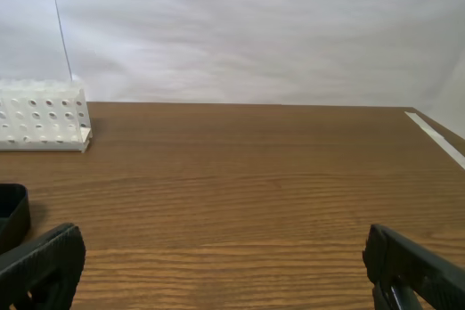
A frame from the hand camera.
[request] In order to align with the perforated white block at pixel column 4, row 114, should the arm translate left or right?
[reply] Left
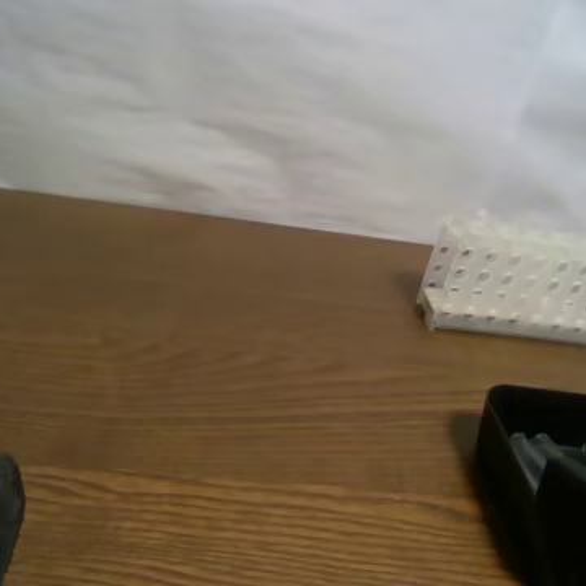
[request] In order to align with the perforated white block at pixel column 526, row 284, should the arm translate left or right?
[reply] Right
